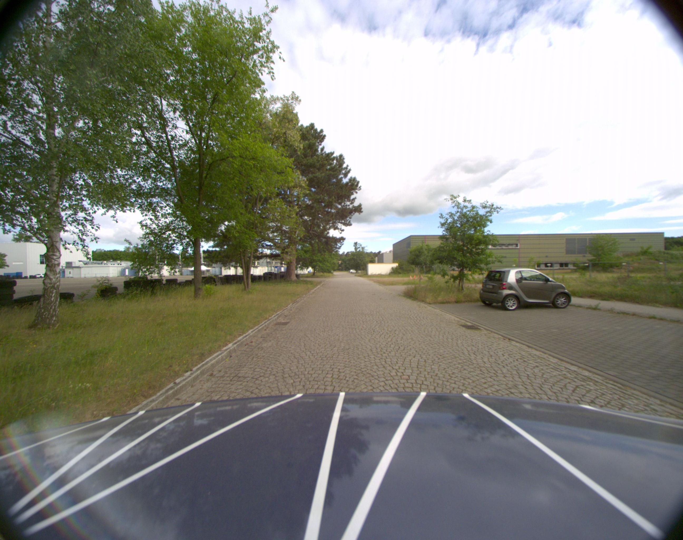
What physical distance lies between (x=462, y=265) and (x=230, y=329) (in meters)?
11.0

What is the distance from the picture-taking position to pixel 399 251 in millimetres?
77960

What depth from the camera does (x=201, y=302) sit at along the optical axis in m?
10.1

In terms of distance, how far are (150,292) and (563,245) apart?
283 ft

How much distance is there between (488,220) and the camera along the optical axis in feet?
40.3

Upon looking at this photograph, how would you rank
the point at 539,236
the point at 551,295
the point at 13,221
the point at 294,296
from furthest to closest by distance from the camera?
1. the point at 539,236
2. the point at 294,296
3. the point at 551,295
4. the point at 13,221

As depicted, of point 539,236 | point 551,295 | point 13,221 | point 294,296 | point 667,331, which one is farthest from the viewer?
point 539,236

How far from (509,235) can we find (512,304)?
2679 inches

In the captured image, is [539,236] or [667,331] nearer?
[667,331]

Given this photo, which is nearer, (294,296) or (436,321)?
(436,321)

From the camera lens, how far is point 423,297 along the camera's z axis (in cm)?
1224

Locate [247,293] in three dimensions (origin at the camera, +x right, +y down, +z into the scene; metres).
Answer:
(-5.28, 1.17, 13.25)

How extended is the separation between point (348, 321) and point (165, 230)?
31.1 feet

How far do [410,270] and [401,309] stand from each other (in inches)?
1583

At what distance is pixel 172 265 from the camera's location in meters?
10.8

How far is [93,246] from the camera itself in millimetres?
7904

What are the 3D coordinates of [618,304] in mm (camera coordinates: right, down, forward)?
(11238, 1283, 9797)

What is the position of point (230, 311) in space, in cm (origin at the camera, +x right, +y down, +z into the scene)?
(-353, 121, 753)

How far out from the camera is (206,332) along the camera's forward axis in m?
5.62

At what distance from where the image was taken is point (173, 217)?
881 centimetres

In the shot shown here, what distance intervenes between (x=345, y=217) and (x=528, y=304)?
20118 millimetres

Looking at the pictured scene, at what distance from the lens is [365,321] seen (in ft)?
26.2

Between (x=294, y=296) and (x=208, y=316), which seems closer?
(x=208, y=316)
